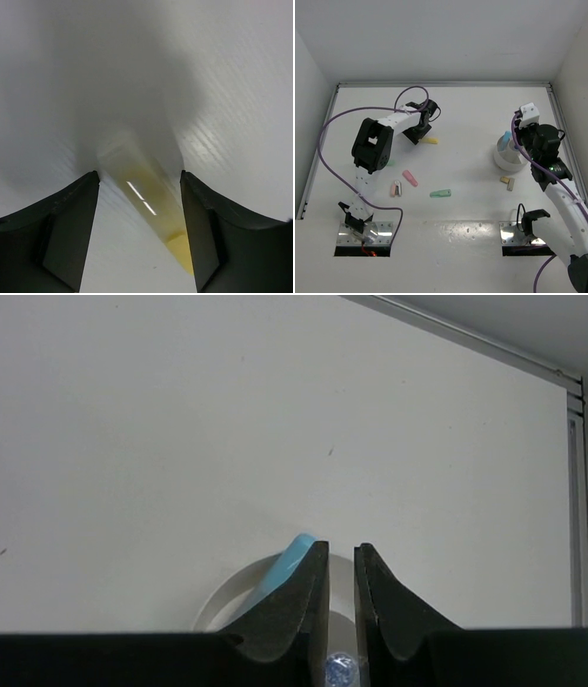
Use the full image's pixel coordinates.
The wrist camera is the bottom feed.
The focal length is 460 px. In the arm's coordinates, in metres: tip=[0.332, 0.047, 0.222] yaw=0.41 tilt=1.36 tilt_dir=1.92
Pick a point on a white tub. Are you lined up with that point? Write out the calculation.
White tub: pixel (238, 596)
Spot straight below the gripper: (263, 659)
Offset right in the picture ≈ -0.027 m
Offset up in the picture ≈ 0.027 m
Picture right, in the arm's axes = (cos(yaw), sin(yaw)) = (cos(0.41), sin(0.41)) = (0.917, 0.399)
Picture up, in the arm's axes = (-sin(yaw), cos(yaw)) = (-0.399, 0.917)
Move = offset right × picture right + offset up × picture up = -0.027 × (0.917, 0.399) + 0.027 × (-0.399, 0.917) = (-0.036, 0.014) m
Goal = tip + move = (0.332, 0.047) + (-0.036, 0.014) = (0.296, 0.061) m
Length of the move = √((-0.036)² + 0.014²) = 0.039 m
Lined up (within 0.02 m)? 0.039 ≥ 0.02, so no
